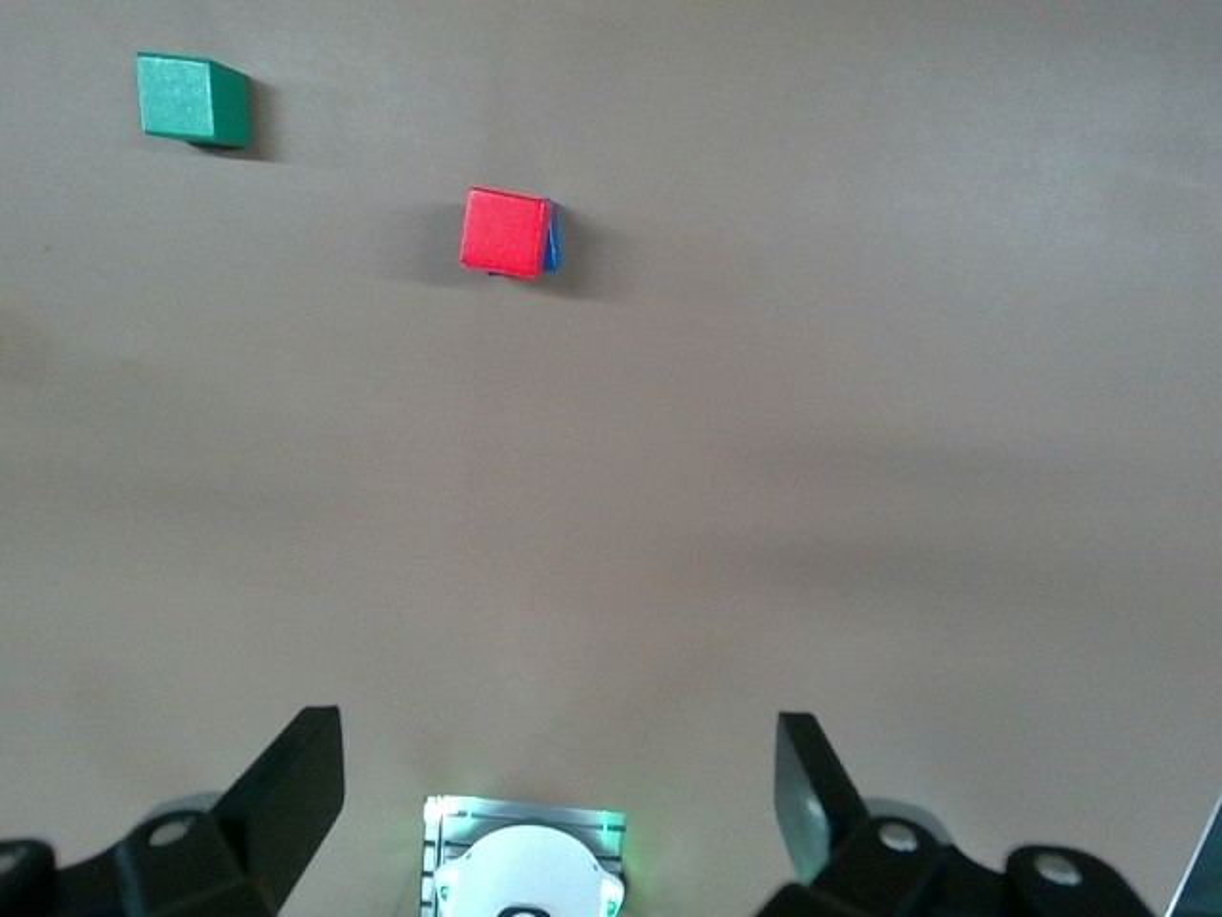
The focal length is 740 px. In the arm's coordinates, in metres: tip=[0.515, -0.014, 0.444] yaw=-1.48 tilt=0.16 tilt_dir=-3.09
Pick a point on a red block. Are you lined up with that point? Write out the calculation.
Red block: at (506, 224)
Spot straight below the gripper: (599, 386)
Gap right in the picture ≈ -0.056 m
Gap up in the picture ≈ 0.122 m
Picture right, in the arm's axes = (cos(yaw), sin(yaw)) = (cos(-1.48), sin(-1.48)) = (0.091, -0.996)
Picture up, in the arm's axes = (-sin(yaw), cos(yaw)) = (0.996, 0.091)
Move = gap right · picture right + gap up · picture up = -0.056 · (0.091, -0.996) + 0.122 · (0.996, 0.091) = (0.116, 0.067) m
Target = tip + move = (0.515, -0.014) + (0.116, 0.067) = (0.631, 0.053) m
Length of the move = √(0.116² + 0.067²) = 0.134 m
Lined up (within 0.02 m)? 0.134 ≥ 0.02, so no
